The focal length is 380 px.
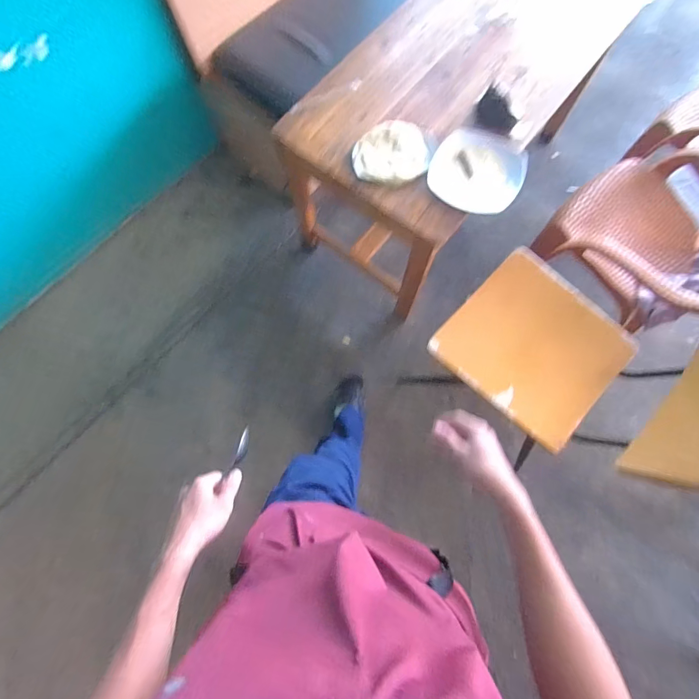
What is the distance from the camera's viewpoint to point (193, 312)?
1599mm

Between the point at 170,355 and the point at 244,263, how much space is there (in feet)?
1.612

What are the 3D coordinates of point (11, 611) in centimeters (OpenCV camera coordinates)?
(-122.1, 94.4, 137.9)

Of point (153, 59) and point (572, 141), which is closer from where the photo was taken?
point (153, 59)

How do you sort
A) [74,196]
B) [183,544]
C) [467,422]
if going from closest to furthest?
[183,544] < [467,422] < [74,196]

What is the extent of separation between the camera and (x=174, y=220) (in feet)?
5.680

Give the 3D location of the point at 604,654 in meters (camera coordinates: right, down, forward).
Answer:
(0.256, 0.308, 0.385)

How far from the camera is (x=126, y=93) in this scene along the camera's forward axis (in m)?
1.474

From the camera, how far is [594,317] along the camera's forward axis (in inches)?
43.02

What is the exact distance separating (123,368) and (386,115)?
1.326 m

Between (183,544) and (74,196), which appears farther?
(74,196)

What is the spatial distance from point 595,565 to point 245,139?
7.036ft

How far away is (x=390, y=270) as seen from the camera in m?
1.536

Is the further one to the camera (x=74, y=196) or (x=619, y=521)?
(x=74, y=196)

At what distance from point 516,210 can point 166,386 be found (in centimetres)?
169.5

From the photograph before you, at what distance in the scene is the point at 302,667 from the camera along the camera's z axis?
0.250 m

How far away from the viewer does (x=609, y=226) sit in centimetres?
138.3

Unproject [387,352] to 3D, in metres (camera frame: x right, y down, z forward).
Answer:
(0.152, 0.011, 1.520)

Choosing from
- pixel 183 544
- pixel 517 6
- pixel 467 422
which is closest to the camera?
pixel 183 544

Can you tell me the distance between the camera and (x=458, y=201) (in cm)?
100.0

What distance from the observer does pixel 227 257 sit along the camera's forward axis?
1.677 metres

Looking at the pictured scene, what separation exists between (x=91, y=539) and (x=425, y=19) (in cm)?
214.6

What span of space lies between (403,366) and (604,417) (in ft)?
2.619
